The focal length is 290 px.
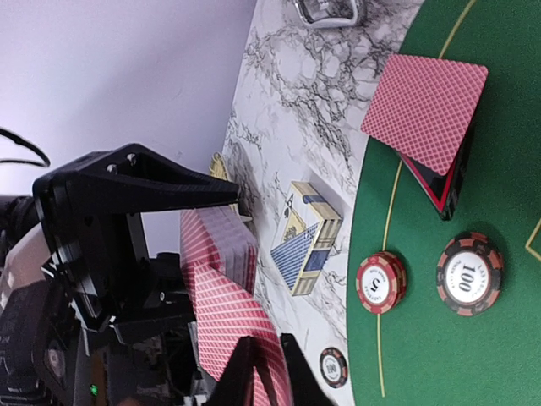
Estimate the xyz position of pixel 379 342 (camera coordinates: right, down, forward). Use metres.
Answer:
(0.083, 0.102, 0.182)

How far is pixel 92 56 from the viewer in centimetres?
42.4

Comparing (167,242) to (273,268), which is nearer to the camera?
(273,268)

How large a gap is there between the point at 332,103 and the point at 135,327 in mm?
235

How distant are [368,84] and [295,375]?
0.683 feet

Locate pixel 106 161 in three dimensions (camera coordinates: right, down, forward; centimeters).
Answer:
(-7.7, -1.9, 12.8)

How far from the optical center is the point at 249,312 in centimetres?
8.7

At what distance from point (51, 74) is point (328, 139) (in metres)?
0.512

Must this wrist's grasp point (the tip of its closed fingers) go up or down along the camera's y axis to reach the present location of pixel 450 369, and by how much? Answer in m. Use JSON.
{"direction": "down", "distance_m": 0.046}

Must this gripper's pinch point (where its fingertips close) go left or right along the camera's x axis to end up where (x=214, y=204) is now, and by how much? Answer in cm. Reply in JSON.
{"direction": "left", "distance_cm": 2.4}

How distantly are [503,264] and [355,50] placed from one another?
19.7 centimetres

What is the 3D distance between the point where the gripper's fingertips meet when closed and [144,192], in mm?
81

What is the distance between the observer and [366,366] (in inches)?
7.51

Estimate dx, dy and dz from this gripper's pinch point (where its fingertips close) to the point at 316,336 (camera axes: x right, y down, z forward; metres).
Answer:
(0.050, 0.079, 0.165)

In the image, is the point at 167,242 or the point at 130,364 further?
the point at 130,364

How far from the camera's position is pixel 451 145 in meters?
0.126

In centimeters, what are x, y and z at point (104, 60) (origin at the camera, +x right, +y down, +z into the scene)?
(-29.2, -25.7, 43.7)

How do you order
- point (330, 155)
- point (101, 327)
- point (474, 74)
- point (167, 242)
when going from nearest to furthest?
point (474, 74) → point (101, 327) → point (330, 155) → point (167, 242)

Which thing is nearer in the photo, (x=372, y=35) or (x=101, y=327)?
(x=101, y=327)

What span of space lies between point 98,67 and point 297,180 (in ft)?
1.412

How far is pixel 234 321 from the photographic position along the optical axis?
95mm

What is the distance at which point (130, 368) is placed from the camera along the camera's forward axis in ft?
9.246

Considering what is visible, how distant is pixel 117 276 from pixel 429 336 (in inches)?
7.63

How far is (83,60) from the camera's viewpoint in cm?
42.1

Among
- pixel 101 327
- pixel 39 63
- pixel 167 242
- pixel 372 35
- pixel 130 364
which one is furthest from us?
pixel 130 364

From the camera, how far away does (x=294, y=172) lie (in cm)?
31.1

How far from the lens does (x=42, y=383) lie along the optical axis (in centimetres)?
6.2
